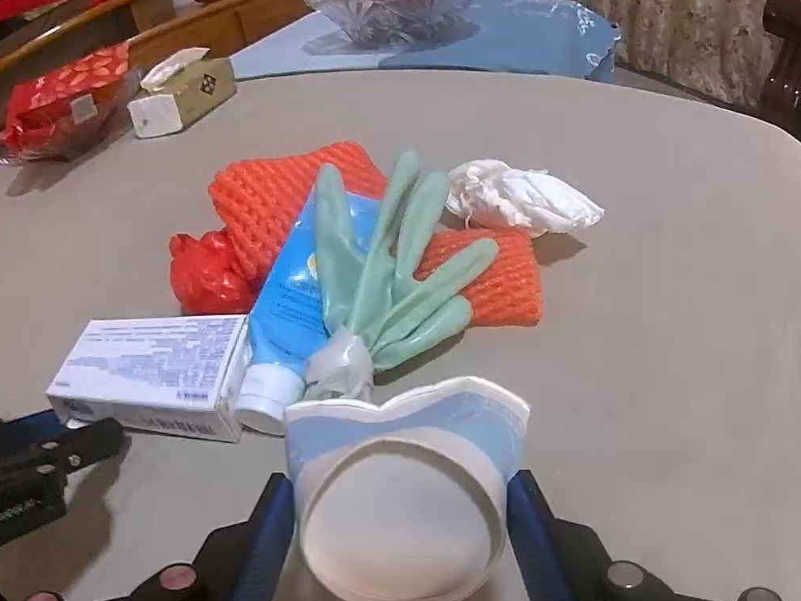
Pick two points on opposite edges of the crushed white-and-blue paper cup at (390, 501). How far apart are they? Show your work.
Real size ≈ 5.0 cm
Endpoints: (296, 515), (506, 486)
Size in the image = √((506 − 296)² + (515 − 486)²) = 212 px
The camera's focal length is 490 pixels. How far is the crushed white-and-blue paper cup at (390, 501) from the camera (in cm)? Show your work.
Depth = focal length × real size / size in the image = 490 × 5.0 / 212 = 11.6 cm
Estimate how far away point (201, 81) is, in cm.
48.6
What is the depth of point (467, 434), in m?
0.121
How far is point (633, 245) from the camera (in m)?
0.267
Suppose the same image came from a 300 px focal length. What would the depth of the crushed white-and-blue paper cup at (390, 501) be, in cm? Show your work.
Depth = focal length × real size / size in the image = 300 × 5.0 / 212 = 7.1 cm
